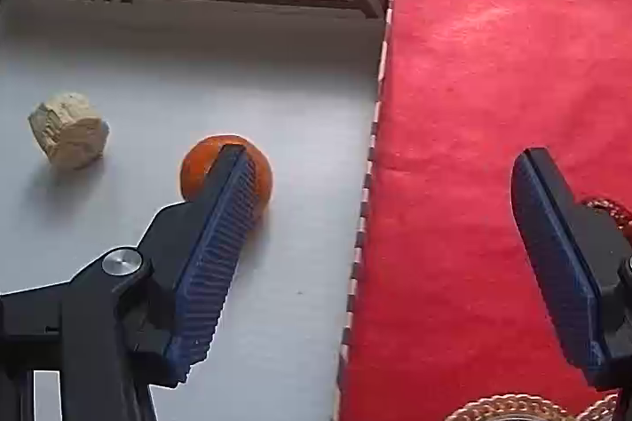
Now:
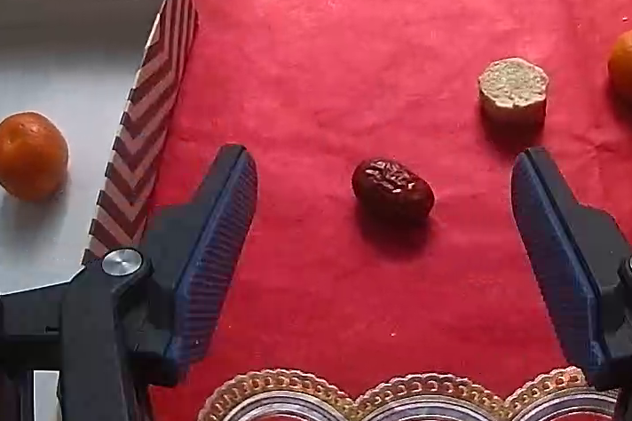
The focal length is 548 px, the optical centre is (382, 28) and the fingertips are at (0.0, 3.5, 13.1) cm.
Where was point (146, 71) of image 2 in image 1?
[382, 103]
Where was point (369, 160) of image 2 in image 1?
[590, 198]
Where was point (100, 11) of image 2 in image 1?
[286, 24]
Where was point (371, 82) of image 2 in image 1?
[571, 120]
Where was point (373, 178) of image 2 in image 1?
[600, 216]
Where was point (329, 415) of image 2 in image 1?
out of view
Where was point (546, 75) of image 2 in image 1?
out of view
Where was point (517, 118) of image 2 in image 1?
out of view
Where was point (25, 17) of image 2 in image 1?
[188, 20]
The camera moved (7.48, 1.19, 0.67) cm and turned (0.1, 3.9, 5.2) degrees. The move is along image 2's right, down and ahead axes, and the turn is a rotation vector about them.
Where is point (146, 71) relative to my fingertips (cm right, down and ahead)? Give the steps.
In image 1: (382, 103)
Lens distortion: too large to triangulate
Depth ≈ 18.8 cm
Right of the camera ≈ -8.7 cm
Down from the camera ≈ 1.6 cm
Offset = (right, down, depth) - fingertips = (-8.7, 1.6, 18.8) - (0.0, 3.5, 13.1) = (-8.7, -1.9, 5.7) cm
Between the fingers? no
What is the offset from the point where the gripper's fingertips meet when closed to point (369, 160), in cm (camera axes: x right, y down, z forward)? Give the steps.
In image 1: (590, 198)
Lens distortion: too large to triangulate
Depth ≈ 18.5 cm
Right of the camera = (x - centre x) * depth / focal length = (369 - 382) * 18.5 / 548 = -0.4 cm
Down from the camera = (y - centre y) * depth / focal length = (160 - 28) * 18.5 / 548 = 4.5 cm
Offset = (right, down, depth) - fingertips = (-0.4, 4.5, 18.5) - (0.0, 3.5, 13.1) = (-0.4, 1.0, 5.4) cm
Between the fingers? no
